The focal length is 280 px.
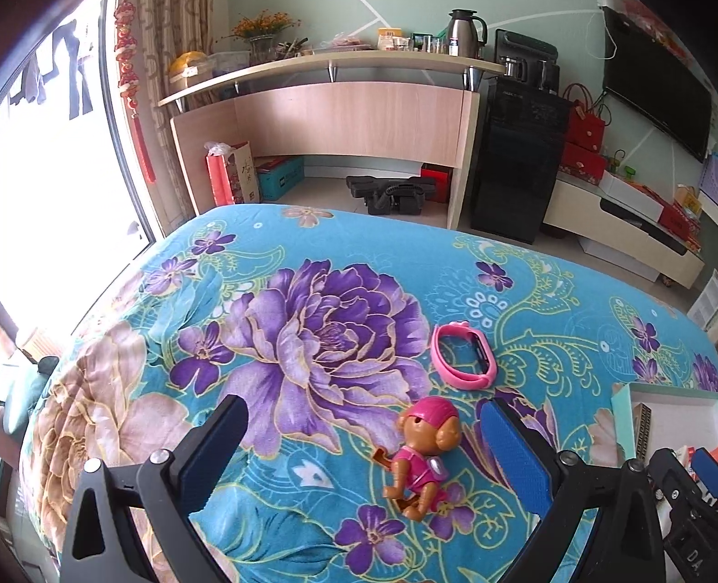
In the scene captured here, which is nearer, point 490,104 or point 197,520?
point 197,520

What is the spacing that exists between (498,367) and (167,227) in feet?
5.114

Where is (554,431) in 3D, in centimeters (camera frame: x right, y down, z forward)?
(16.1, 11.1, 16.7)

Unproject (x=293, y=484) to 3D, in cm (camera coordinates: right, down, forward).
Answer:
(-4.4, 12.6, 14.9)

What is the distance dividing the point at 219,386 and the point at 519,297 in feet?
1.002

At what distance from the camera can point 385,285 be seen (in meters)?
0.285

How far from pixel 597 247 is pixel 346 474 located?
1.584 metres

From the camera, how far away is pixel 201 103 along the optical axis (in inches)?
41.90

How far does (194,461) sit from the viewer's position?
0.061 metres

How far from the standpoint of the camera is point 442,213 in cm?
121.0

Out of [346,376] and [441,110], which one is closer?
[346,376]

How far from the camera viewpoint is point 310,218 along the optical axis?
1.271 feet

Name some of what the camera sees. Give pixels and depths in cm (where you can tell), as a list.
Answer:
- black cabinet (517, 163): 92.4 cm
- bright window (52, 176)
- pink watch band (464, 356)
- wooden desk (348, 117): 116.6 cm
- floral blue bedspread (312, 277): 29.7 cm

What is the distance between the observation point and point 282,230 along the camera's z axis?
365mm

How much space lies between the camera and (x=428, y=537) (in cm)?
12.1

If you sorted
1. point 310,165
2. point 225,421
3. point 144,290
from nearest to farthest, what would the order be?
point 225,421 → point 144,290 → point 310,165

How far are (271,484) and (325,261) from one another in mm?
234

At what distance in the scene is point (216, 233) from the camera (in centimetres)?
37.0
